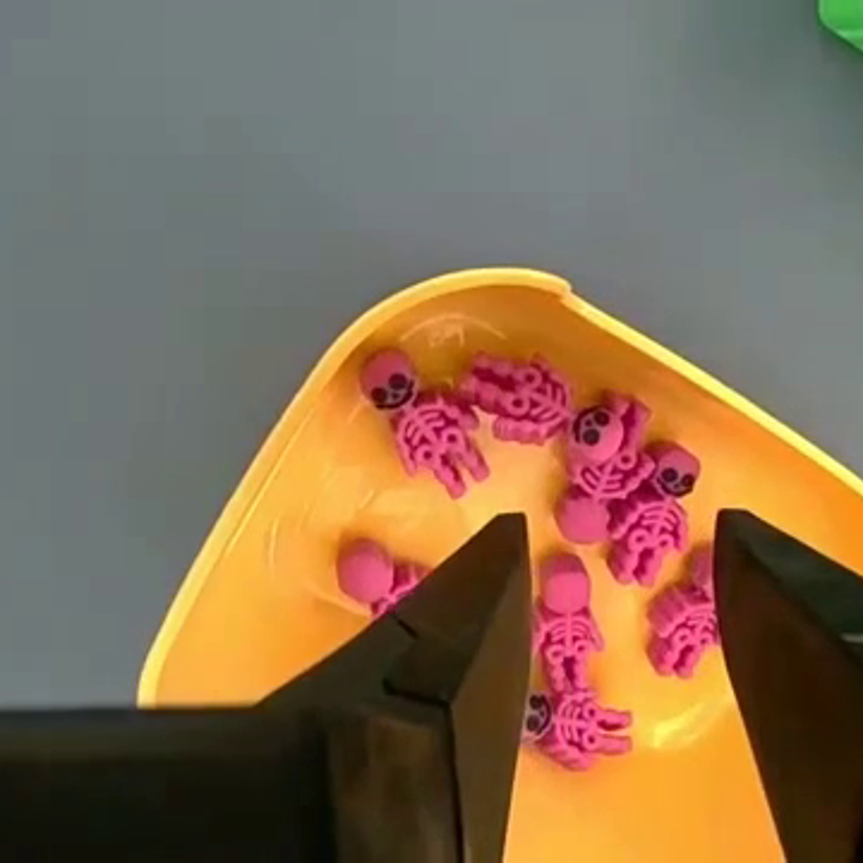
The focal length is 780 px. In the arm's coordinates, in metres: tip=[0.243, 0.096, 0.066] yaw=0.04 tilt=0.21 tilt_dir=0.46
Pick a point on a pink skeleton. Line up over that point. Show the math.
Pink skeleton: at (435, 420)
Spot straight below the gripper: (538, 444)
Error right in the picture ≈ -0.022 m
Error up in the picture ≈ 0.007 m
Picture right, in the arm's axes = (cos(yaw), sin(yaw)) = (cos(0.04), sin(0.04)) = (0.999, 0.040)
Picture up, in the arm's axes = (-sin(yaw), cos(yaw)) = (-0.040, 0.999)
Move = error right × picture right + error up × picture up = -0.022 × (0.999, 0.040) + 0.007 × (-0.040, 0.999) = (-0.022, 0.006) m
New position = tip + move = (0.243, 0.096) + (-0.022, 0.006) = (0.221, 0.102) m
Length of the move = √((-0.022)² + 0.006²) = 0.023 m
Lined up before moving (within 0.02 m)? 0.023 ≥ 0.02, so no
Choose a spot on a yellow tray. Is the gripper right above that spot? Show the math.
Yellow tray: at (264, 614)
Spot straight below the gripper: (538, 444)
Error right in the picture ≈ -0.058 m
Error up in the picture ≈ -0.032 m
Picture right, in the arm's axes = (cos(yaw), sin(yaw)) = (cos(0.04), sin(0.04)) = (0.999, 0.040)
Picture up, in the arm's axes = (-sin(yaw), cos(yaw)) = (-0.040, 0.999)
Move = error right × picture right + error up × picture up = -0.058 × (0.999, 0.040) + (-0.032) × (-0.040, 0.999) = (-0.057, -0.034) m
New position = tip + move = (0.243, 0.096) + (-0.057, -0.034) = (0.186, 0.062) m
Length of the move = √((-0.057)² + (-0.034)²) = 0.066 m
Lined up (within 0.02 m)? 0.066 ≥ 0.02, so no
